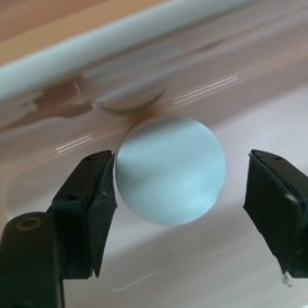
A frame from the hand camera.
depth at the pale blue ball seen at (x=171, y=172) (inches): 3.6
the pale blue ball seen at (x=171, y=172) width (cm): 3.6
